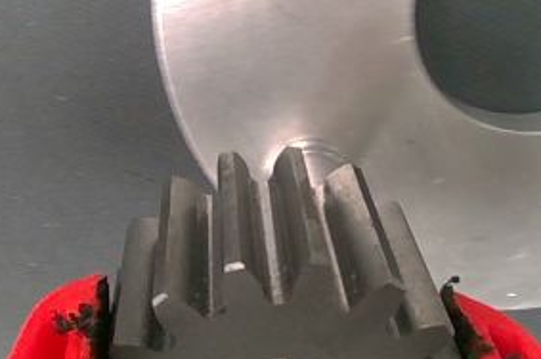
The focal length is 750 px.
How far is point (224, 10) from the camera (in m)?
0.128
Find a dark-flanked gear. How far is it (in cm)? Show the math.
Position in the image: (285, 352)
Opposite edges: (116, 330), (452, 341)
Apparent span = sqrt((452 - 116)**2 + (341 - 330)**2) = 336 px
True span ~ 3.6 cm
Distance = focal length * true span / apparent span = 750 * 3.6 / 336 = 8.0 cm
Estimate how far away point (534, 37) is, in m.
0.137
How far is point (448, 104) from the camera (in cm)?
13.7
